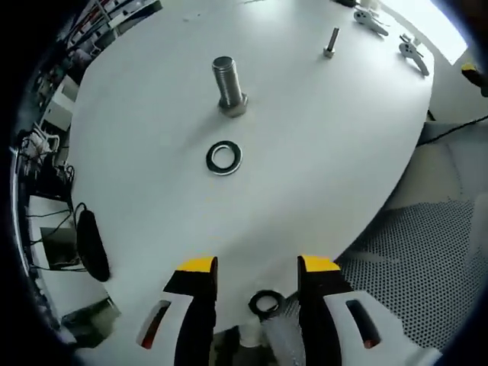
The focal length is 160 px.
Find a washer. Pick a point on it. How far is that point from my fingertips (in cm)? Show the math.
Where the fingertips would meet: pixel (252, 248), depth ~ 12.4 cm
Washer: pixel (229, 145), depth ~ 15.5 cm
Ahead = object depth - fingertip depth = 15.5 - 12.4 = 3.1 cm
Right of the fingertips ~ -2.2 cm
Down from the fingertips ~ -9.1 cm
Total distance = sqrt(ahead**2 + right**2 + down**2) = sqrt(3.1**2 + (-2.2)**2 + (-9.1)**2) = 9.9 cm
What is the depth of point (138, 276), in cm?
14.0
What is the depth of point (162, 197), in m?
0.15
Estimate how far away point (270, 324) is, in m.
0.12
